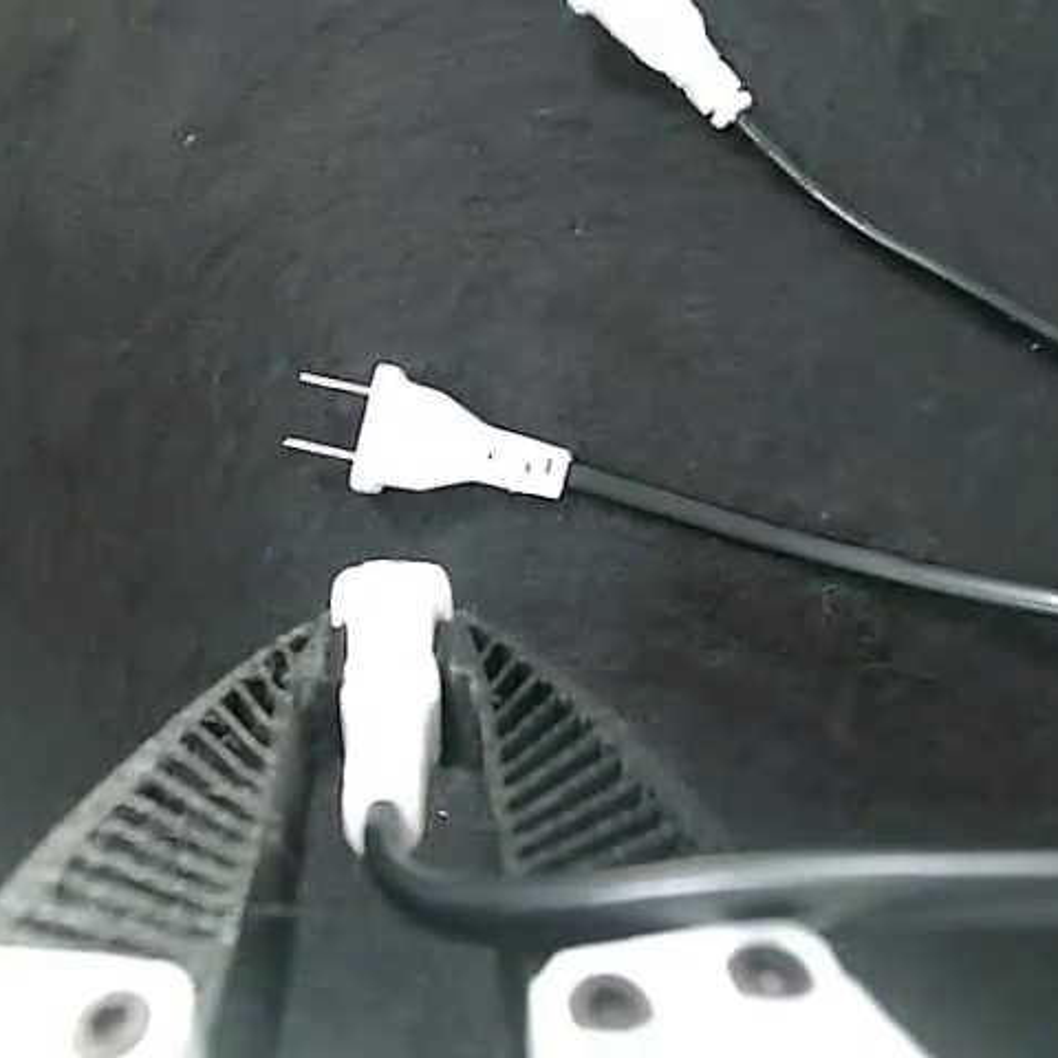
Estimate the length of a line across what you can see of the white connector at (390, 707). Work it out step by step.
Physical size ≈ 1.2 cm
Opposite edges: (340, 707), (441, 707)
Size in the image = 441 − 340 = 101 px
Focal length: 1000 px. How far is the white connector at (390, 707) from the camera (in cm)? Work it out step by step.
Distance = focal length × physical size ÷ size in the image = 1000 × 1.2 ÷ 101 = 11.9 cm
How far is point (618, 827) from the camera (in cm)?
9.4
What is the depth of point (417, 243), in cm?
20.2
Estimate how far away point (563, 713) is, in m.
0.11
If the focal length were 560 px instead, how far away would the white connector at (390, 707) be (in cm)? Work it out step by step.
Distance = focal length × physical size ÷ size in the image = 560 × 1.2 ÷ 101 = 6.7 cm
